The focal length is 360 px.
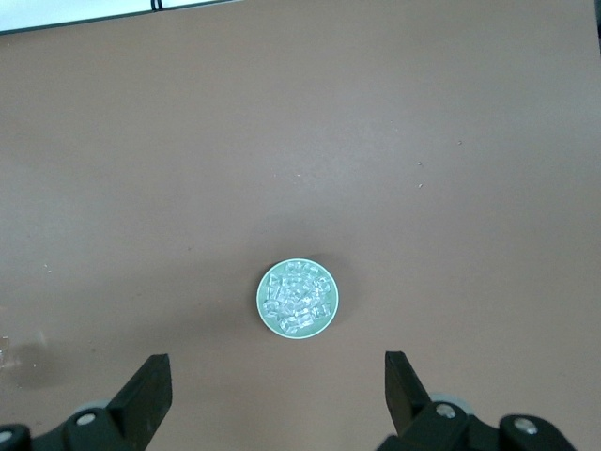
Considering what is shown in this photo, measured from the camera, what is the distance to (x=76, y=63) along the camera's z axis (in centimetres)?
60.6

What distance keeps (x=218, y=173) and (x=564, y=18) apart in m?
0.661

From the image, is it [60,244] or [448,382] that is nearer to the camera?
[60,244]

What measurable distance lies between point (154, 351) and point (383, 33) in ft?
2.251

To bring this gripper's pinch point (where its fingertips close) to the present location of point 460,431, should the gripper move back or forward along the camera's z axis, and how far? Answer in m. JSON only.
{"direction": "back", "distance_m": 0.068}

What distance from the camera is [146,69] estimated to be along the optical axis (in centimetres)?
61.1

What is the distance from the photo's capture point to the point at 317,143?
62.9 centimetres

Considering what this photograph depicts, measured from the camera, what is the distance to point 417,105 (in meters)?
0.631

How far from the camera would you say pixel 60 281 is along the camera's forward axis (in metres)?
0.629

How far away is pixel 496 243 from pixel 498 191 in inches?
3.72

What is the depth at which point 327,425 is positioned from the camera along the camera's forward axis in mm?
662

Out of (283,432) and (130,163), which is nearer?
(130,163)

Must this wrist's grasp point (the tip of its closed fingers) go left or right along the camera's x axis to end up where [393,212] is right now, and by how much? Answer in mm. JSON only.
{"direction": "right", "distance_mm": 172}

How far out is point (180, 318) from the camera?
2.101 ft

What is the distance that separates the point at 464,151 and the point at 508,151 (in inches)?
3.17

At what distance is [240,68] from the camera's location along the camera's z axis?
61.6cm

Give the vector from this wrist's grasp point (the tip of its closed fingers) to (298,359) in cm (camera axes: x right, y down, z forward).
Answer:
(0.3, 17.8, 48.9)

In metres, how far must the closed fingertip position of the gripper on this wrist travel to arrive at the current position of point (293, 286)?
0.447

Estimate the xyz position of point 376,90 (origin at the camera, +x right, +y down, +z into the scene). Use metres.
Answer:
(0.127, -0.236, 0.627)

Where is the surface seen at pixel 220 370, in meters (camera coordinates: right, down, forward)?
(-0.148, 0.257, 0.649)

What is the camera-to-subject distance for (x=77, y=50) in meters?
0.605

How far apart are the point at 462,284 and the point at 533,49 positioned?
0.432 meters

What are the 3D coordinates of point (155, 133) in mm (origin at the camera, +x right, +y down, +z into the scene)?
(-251, -159, 618)

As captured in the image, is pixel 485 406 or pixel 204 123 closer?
pixel 204 123

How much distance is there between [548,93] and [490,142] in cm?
13.5
